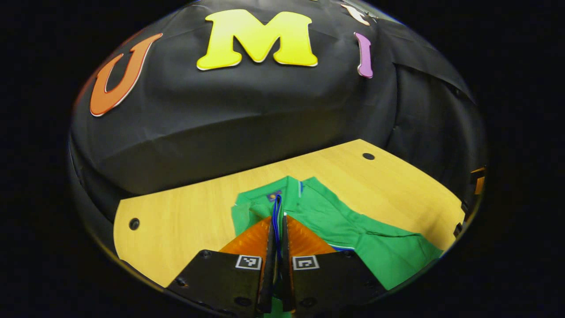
The camera sees the point at (280,162) at a depth of seventeen inches.
From the viewpoint of this photo, the point at (242,191) is thirteen inches away.
The point at (176,143) appears at a camera distance of eleven inches.
